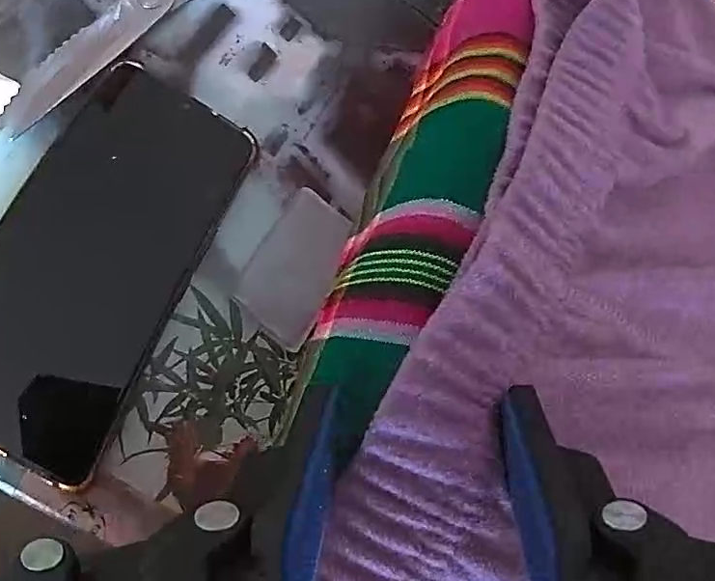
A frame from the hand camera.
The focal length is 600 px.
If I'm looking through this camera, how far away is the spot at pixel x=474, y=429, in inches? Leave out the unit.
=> 4.9
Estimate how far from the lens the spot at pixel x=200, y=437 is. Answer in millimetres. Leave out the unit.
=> 226
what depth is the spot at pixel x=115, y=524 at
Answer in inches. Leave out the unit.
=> 8.0
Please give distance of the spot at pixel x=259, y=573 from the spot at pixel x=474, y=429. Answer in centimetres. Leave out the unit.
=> 6.4
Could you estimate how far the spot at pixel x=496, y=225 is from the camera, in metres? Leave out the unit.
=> 0.141
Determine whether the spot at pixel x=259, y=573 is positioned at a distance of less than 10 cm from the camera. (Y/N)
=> Y.
